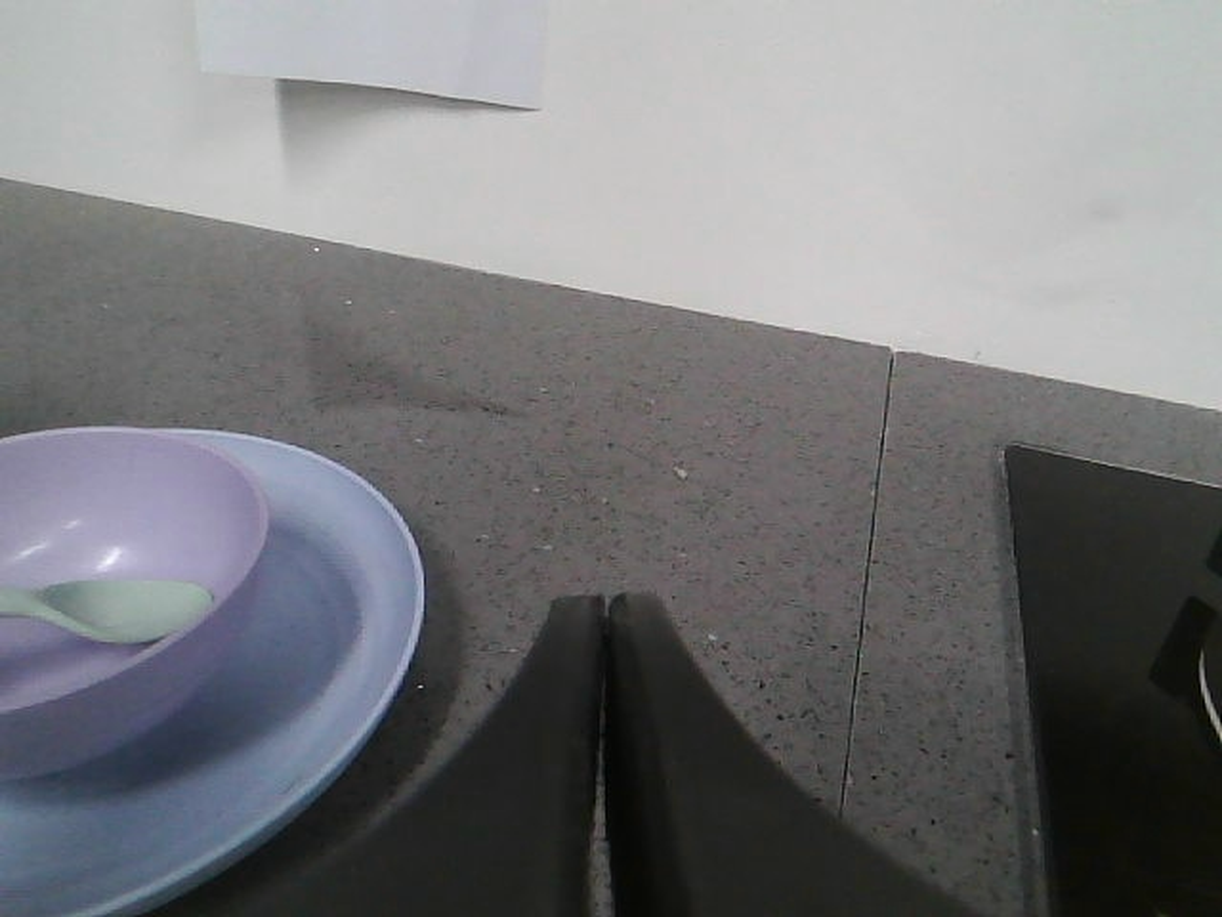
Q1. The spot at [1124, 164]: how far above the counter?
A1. ~140 millimeters.

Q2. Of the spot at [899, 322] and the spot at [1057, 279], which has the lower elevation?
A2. The spot at [899, 322].

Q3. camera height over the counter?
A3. ~237 millimeters.

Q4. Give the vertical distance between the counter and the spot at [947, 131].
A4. ~143 millimeters.

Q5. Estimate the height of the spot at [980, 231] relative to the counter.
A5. ~92 millimeters.

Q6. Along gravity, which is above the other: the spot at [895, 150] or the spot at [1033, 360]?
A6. The spot at [895, 150].

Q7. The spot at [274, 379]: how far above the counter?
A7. ~0 millimeters.

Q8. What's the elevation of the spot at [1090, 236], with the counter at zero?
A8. ~100 millimeters.

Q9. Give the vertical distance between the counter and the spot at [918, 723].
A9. ~0 millimeters.

